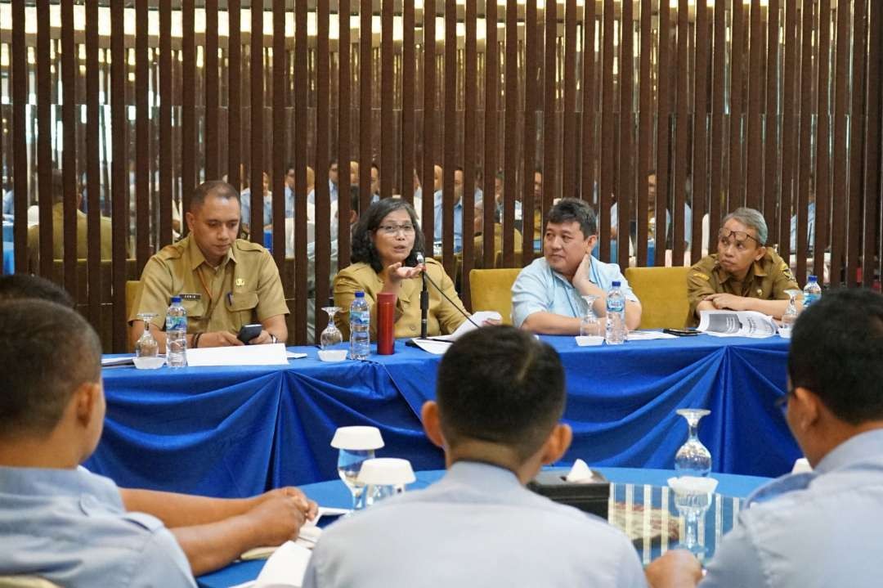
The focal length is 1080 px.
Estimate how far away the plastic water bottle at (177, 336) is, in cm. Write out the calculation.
Endpoints: (176, 295), (176, 368)
Actual size: about 23.4 cm
Size in pixels = 368 - 295 = 73 px
Distance = focal length * actual size / size in pixels = 1080 * 23.4 / 73 = 346.2 cm
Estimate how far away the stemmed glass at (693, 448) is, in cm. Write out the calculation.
Endpoints: (693, 408), (693, 476)
Actual size: about 14.7 cm
Size in pixels = 476 - 408 = 68 px
Distance = focal length * actual size / size in pixels = 1080 * 14.7 / 68 = 233.5 cm
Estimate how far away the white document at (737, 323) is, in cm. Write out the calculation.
Endpoints: (699, 322), (777, 325)
Actual size: about 31.3 cm
Size in pixels = sqrt((777 - 699)^2 + (325 - 322)^2) = 78 px
Distance = focal length * actual size / size in pixels = 1080 * 31.3 / 78 = 433.4 cm
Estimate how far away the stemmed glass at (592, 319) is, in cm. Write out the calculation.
Endpoints: (593, 295), (591, 336)
Actual size: about 16.1 cm
Size in pixels = sqrt((593 - 591)^2 + (336 - 295)^2) = 41 px
Distance = focal length * actual size / size in pixels = 1080 * 16.1 / 41 = 424.1 cm
